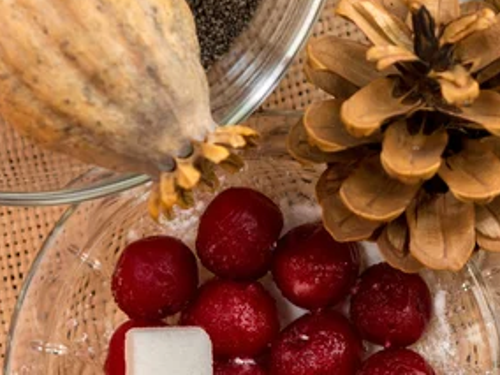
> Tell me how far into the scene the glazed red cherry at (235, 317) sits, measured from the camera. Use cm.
around 36.9 cm
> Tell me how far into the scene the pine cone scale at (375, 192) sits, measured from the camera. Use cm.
around 33.8 cm
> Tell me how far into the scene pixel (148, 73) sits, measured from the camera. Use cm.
around 31.4 cm
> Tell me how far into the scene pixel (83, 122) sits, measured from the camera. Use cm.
around 31.3 cm
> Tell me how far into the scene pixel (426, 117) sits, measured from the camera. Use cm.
around 33.4 cm
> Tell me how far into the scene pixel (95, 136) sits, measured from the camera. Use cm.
around 31.5 cm
